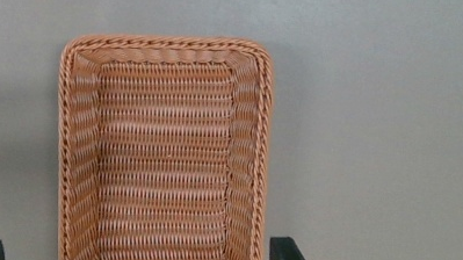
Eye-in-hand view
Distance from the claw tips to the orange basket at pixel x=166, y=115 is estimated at 41.0 centimeters.
